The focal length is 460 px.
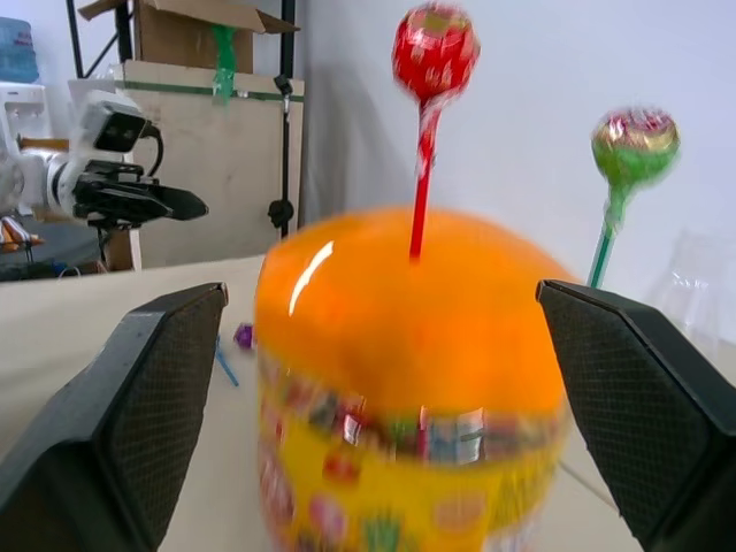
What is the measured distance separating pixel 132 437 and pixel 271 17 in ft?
3.63

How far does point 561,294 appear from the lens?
0.09 meters

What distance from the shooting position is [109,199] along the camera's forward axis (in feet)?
1.24

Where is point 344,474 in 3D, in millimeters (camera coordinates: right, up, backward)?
(-6, -77, -172)

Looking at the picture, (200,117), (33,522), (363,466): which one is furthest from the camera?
(200,117)

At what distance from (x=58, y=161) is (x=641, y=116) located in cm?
44.8

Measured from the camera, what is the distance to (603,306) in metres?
0.08

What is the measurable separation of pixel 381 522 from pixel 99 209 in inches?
13.49

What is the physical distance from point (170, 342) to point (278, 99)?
1030mm

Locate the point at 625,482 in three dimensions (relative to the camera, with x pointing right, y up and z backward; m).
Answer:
(0.042, -0.033, -0.071)

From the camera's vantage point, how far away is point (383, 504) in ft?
0.55

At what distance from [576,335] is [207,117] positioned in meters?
1.01

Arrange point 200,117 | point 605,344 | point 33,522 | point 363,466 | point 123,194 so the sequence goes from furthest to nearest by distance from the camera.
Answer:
1. point 200,117
2. point 123,194
3. point 363,466
4. point 605,344
5. point 33,522

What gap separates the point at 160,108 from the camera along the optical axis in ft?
3.04

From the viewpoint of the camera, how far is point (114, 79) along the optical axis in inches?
36.54

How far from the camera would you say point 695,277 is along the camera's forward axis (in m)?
0.46

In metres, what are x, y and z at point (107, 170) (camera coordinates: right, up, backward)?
(-0.221, 0.089, -0.399)

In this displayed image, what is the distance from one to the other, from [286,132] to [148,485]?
104.4 cm

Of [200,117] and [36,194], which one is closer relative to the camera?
[36,194]

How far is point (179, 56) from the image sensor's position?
91.3 cm

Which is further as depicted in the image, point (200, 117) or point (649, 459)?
point (200, 117)

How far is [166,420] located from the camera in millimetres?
70

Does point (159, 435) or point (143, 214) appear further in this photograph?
point (143, 214)
